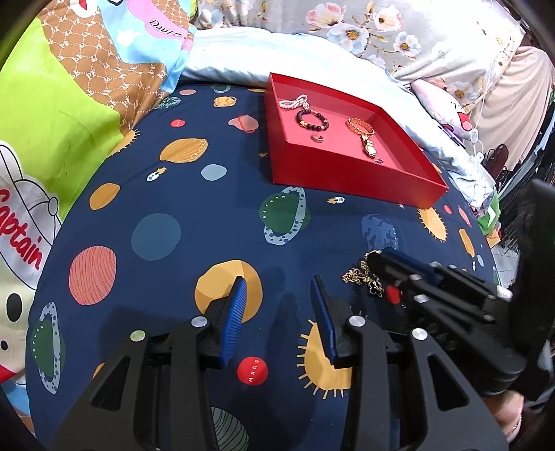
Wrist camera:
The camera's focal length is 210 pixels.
**quick check: point 181,115 or point 298,105 closer to cam? Return JSON.**
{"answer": "point 181,115"}

**quick check: point 218,382 or point 250,111 closer to cam? Return JSON.**
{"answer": "point 218,382"}

**quick check: point 338,340 or point 364,188 closer to cam? Return JSON.**
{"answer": "point 338,340"}

**How much distance separates the camera from point 211,138? Give it in meters. Return JSON.**
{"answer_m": 0.226}

**How much is the distance from point 211,138 to point 338,340? Give it in meters. Return JSON.**
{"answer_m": 0.234}

